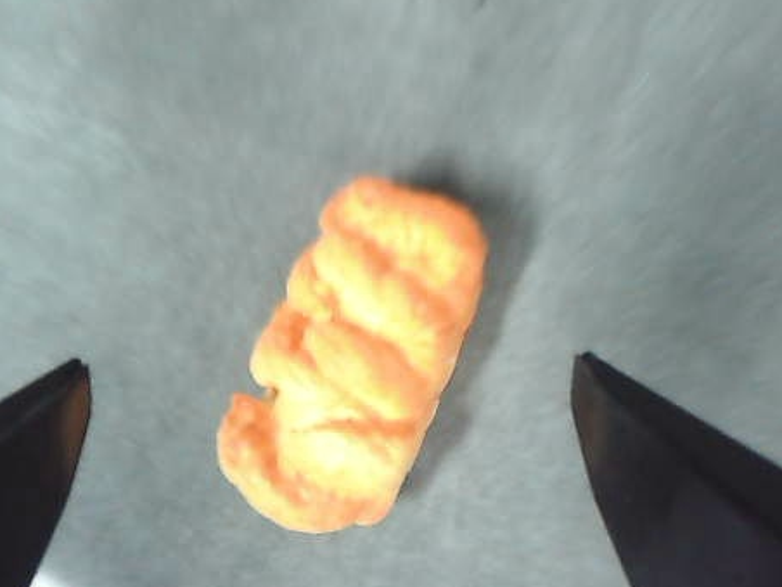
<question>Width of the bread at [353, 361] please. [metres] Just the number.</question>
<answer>0.056</answer>
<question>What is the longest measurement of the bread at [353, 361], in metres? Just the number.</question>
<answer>0.105</answer>
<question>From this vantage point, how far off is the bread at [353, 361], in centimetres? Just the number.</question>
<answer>22.8</answer>
